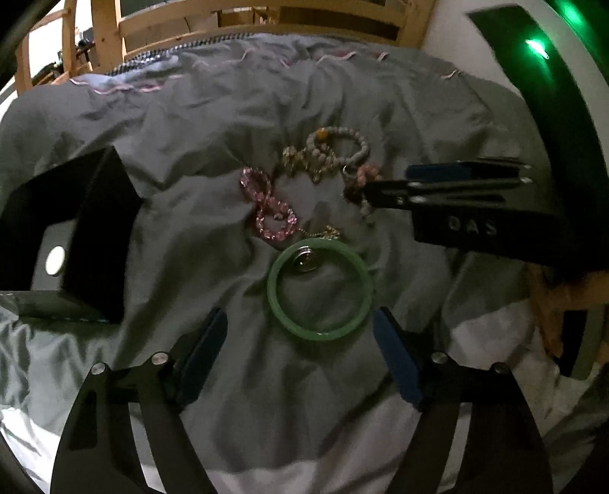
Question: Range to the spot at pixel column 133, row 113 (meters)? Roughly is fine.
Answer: 0.22 m from the camera.

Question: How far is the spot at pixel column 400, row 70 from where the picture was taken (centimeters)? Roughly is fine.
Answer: 28 cm or so.

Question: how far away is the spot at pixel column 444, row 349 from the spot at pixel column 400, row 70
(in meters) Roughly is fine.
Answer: 0.41 m or so.

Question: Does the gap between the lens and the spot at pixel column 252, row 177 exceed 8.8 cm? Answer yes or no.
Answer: yes

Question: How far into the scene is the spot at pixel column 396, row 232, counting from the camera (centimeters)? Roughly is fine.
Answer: Depth: 18 cm.

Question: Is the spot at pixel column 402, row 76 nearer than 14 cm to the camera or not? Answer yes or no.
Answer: no

